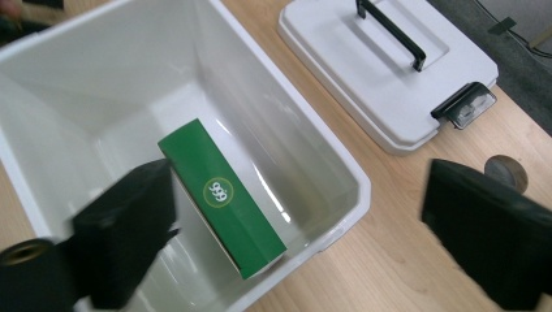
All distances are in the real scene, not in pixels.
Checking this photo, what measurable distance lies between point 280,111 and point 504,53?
1.46 metres

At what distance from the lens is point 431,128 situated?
1.001ft

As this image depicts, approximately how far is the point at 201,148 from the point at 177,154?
13 mm

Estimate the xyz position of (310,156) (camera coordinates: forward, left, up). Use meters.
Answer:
(0.223, -0.028, -0.001)

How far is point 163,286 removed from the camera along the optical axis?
10.49 inches

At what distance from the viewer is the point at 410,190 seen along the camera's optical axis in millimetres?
310

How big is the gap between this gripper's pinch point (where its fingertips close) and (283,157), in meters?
0.17

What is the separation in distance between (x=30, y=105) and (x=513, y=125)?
1.650 ft

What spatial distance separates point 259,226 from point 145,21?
0.21 metres

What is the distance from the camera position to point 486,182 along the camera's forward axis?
7.0cm

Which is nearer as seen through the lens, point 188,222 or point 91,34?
point 91,34

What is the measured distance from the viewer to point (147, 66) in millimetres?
279

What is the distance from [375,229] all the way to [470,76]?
21.6 centimetres

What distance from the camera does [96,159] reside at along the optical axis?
295 mm

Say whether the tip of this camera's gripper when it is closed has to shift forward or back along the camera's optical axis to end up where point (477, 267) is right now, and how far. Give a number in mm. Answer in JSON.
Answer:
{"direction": "back", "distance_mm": 43}

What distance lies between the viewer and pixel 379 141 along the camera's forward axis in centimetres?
31.9

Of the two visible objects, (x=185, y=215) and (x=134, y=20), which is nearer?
(x=134, y=20)

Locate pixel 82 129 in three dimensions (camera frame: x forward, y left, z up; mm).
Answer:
(288, 198, 27)

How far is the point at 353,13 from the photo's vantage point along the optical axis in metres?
0.35

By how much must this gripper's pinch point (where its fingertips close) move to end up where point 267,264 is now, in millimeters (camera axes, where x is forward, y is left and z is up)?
(30, 13, -49)

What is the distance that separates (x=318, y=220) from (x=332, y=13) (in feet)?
0.83

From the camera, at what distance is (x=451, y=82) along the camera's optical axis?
1.069 ft

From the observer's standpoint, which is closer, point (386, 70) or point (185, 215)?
point (185, 215)

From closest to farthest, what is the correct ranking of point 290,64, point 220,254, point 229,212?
point 229,212, point 220,254, point 290,64

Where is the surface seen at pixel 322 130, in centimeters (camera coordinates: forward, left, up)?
(18.9, -3.1, 1.7)

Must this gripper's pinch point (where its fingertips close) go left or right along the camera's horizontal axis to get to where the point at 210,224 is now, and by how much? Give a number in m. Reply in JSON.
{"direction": "left", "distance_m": 0.043}

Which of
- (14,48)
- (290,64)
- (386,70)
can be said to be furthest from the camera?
(290,64)
